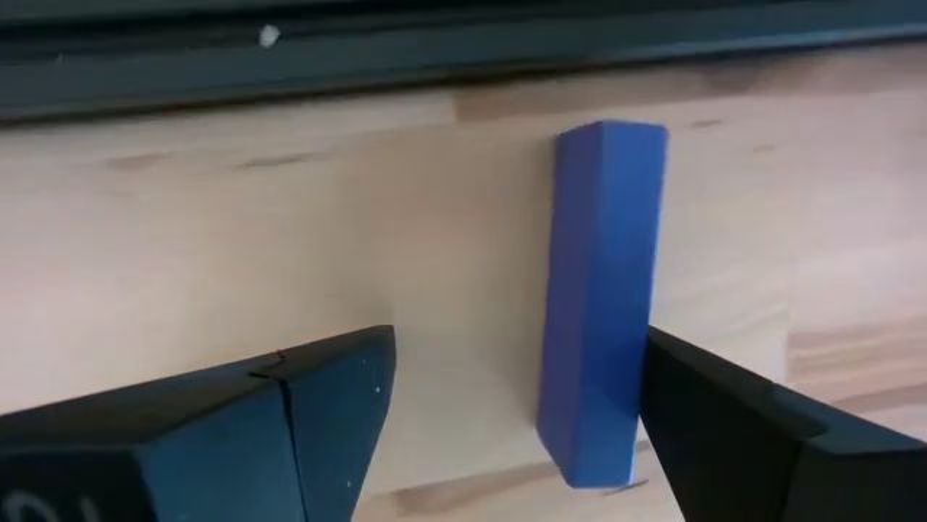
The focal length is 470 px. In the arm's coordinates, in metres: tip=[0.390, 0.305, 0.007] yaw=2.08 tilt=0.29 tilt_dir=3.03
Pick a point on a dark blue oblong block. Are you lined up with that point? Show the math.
Dark blue oblong block: pixel (600, 296)
Spot straight below the gripper: (504, 340)
Offset right in the picture ≈ 0.014 m
Offset up in the picture ≈ 0.014 m
Picture right, in the arm's axes = (cos(yaw), sin(yaw)) = (cos(2.08), sin(2.08)) = (-0.487, 0.873)
Picture up, in the arm's axes = (-sin(yaw), cos(yaw)) = (-0.873, -0.487)
Move = offset right * picture right + offset up * picture up = 0.014 * (-0.487, 0.873) + 0.014 * (-0.873, -0.487) = (-0.019, 0.005) m
Target = tip + move = (0.390, 0.305) + (-0.019, 0.005) = (0.371, 0.310) m
Distance to move = sqrt((-0.019)^2 + 0.005^2) = 0.01965 m
Lined up (within 0.02 m)? 0.01965 < 0.02, so yes
